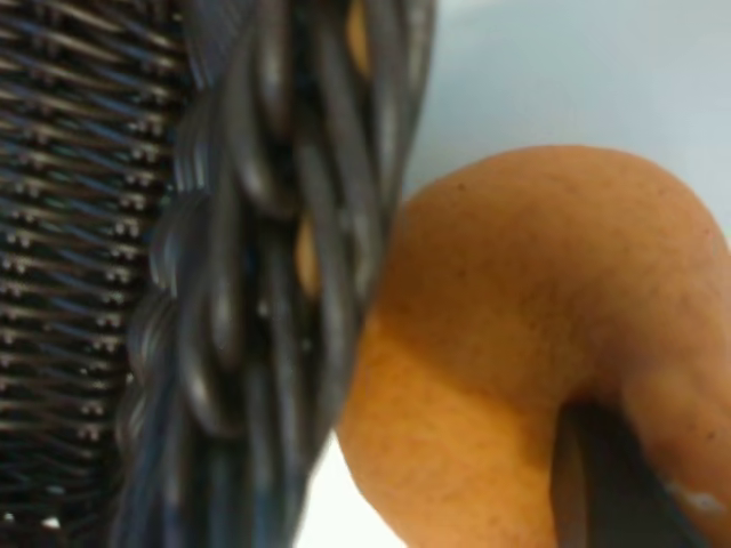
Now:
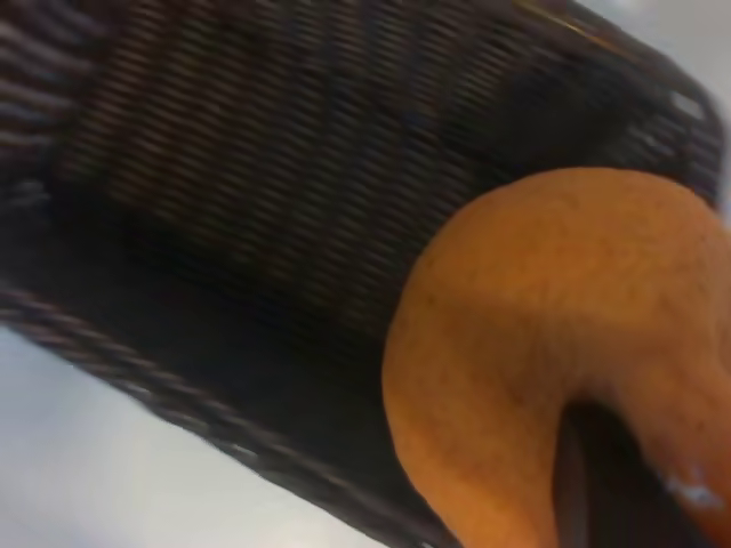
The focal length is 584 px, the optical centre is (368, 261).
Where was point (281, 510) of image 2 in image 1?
out of view
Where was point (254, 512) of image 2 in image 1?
out of view
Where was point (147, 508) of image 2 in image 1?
out of view
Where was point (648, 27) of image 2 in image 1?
out of view
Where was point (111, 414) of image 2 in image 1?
out of view
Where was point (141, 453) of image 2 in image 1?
out of view
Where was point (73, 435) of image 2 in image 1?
out of view
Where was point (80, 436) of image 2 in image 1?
out of view
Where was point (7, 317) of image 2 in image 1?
out of view
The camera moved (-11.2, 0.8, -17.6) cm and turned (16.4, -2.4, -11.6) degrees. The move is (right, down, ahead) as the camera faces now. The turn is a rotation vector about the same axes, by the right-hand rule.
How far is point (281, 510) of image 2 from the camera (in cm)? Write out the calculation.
In image 1: out of view, so can't triangulate
Depth: about 31.7 cm
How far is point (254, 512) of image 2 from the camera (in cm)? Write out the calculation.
In image 1: out of view, so can't triangulate
Depth: about 31.7 cm
